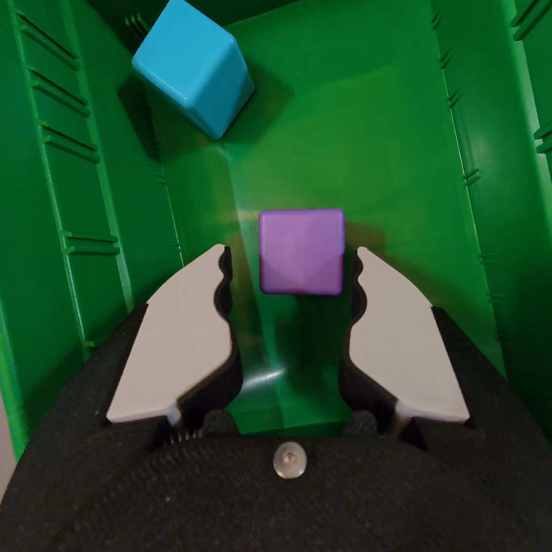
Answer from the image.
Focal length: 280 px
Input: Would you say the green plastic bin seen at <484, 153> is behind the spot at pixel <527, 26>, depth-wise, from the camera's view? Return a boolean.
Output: true
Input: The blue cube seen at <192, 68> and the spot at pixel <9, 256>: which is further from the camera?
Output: blue cube seen at <192, 68>
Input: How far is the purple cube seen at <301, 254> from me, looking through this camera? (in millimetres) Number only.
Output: 131
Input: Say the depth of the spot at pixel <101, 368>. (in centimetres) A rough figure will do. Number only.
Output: 7
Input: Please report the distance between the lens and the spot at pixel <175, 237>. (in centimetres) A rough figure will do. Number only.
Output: 19
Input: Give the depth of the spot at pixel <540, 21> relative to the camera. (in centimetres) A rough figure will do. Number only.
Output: 9
